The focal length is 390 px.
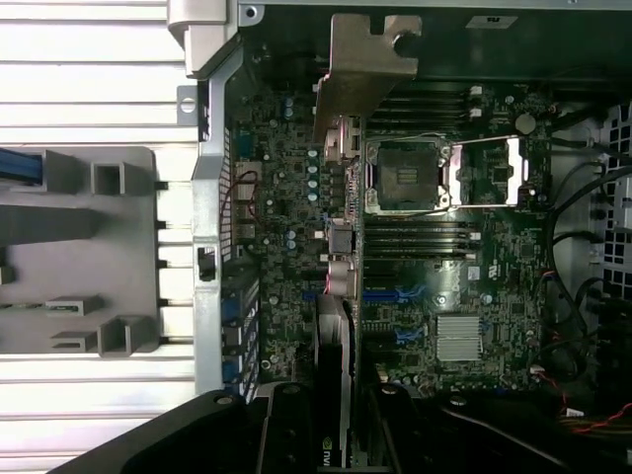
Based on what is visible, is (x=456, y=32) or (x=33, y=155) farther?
(x=33, y=155)

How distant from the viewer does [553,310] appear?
0.39 m

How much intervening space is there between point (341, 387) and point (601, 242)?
15.44 inches

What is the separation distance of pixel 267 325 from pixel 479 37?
11.95 inches

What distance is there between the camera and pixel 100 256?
15.28 inches

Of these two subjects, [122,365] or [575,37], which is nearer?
[575,37]

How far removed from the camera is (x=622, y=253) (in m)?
0.37

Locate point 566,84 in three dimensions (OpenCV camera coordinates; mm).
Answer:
(243, -152, 372)

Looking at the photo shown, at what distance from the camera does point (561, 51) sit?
30.5cm

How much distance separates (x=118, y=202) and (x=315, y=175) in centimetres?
19.8

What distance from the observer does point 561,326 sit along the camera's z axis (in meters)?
0.39

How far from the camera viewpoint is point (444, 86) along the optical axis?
0.37 meters

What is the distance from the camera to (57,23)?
379 millimetres

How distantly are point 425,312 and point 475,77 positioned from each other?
9.03 inches

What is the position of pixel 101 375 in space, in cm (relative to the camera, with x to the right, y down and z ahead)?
(-22.1, 13.9, 39.9)

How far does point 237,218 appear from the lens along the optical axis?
35.7 centimetres

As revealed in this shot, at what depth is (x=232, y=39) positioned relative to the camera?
22.5 centimetres

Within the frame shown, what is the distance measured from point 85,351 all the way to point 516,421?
391mm

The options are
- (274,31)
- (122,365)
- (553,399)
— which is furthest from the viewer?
(122,365)

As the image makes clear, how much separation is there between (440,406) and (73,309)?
375 mm

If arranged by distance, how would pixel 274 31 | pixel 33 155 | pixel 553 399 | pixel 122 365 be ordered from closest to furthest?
1. pixel 274 31
2. pixel 33 155
3. pixel 553 399
4. pixel 122 365

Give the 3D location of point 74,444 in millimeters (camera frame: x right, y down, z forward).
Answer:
(-251, 212, 401)

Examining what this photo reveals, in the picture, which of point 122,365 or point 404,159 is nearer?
point 404,159
